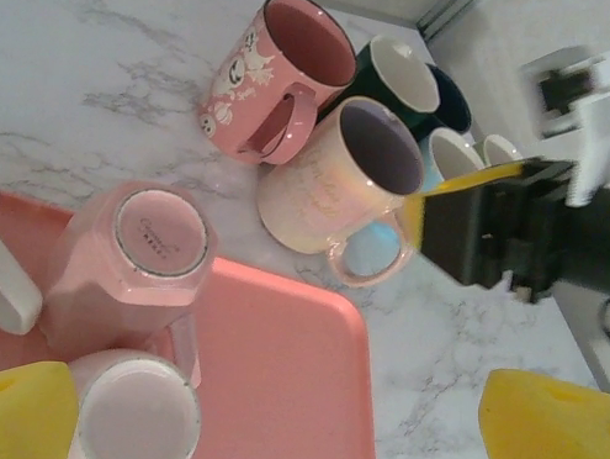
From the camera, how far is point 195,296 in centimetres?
23.0

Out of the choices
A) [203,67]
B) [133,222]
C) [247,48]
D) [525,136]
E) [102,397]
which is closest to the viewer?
[102,397]

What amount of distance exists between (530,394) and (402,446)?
1.177 feet

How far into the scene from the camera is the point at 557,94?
248mm

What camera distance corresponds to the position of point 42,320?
26.1 centimetres

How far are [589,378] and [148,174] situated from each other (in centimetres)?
60.4

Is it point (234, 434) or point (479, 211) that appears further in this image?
point (234, 434)

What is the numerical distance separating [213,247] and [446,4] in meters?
0.72

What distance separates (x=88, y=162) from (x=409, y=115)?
266 mm

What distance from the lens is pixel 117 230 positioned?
0.686 ft

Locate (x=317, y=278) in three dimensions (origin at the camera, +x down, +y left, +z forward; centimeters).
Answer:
(4.3, -1.0, 42.6)

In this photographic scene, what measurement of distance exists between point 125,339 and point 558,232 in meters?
0.23

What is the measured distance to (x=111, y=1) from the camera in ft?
1.38

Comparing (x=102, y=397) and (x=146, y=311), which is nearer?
(x=102, y=397)

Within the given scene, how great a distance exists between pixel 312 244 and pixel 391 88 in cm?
14.8

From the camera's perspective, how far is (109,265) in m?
0.20

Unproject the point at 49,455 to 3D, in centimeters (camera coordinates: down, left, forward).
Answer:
(4.1, 4.6, 8.2)

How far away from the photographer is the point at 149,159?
1.224 feet

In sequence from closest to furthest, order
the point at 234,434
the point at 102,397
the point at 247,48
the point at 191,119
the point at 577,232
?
the point at 102,397
the point at 577,232
the point at 234,434
the point at 247,48
the point at 191,119

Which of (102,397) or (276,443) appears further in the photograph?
(276,443)

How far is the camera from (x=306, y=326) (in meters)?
0.39

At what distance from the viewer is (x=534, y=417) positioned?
7.9 centimetres

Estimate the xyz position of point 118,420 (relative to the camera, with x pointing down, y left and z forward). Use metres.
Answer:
(0.076, 0.074, 0.185)
